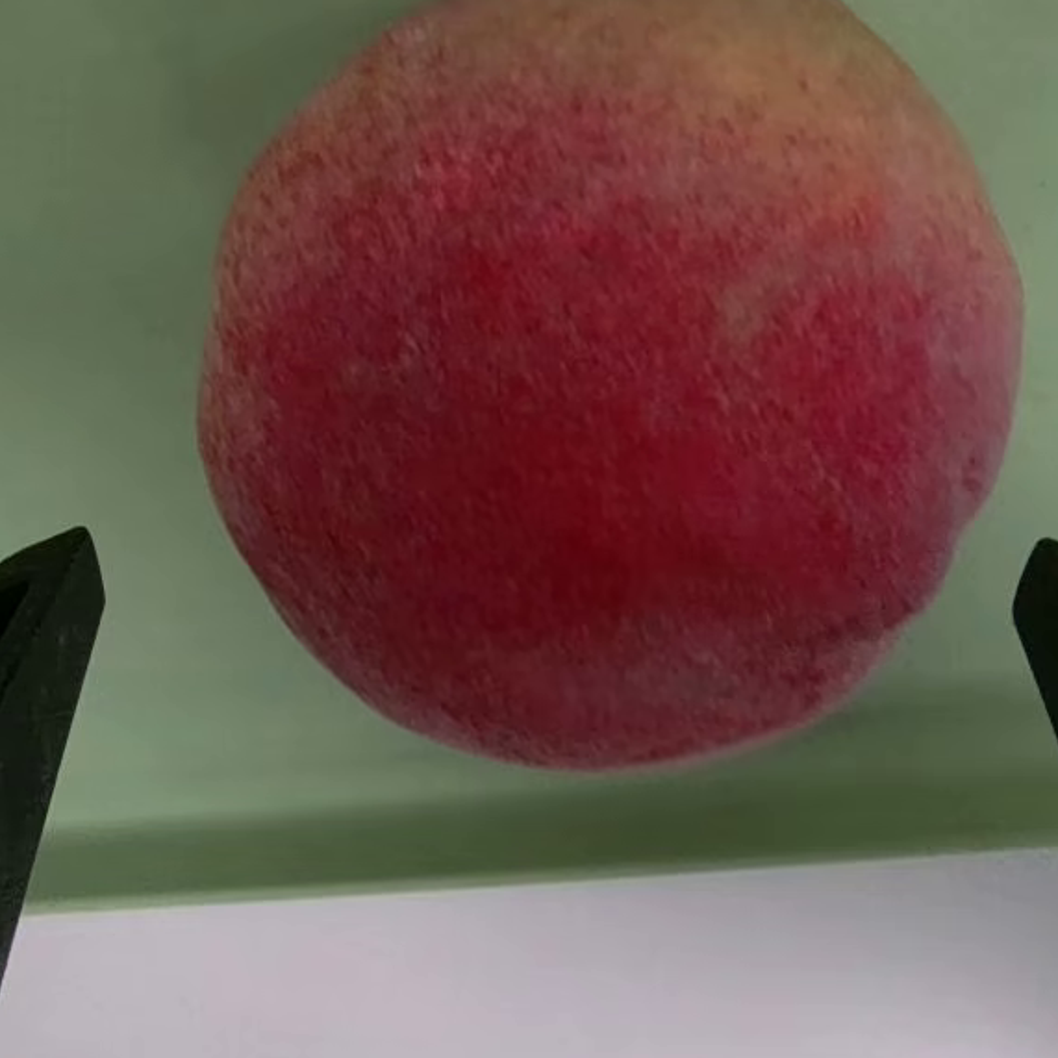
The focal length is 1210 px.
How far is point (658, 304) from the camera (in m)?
0.08
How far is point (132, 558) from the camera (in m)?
0.17
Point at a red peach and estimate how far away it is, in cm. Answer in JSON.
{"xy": [606, 356], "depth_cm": 7.9}
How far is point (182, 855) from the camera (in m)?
0.20
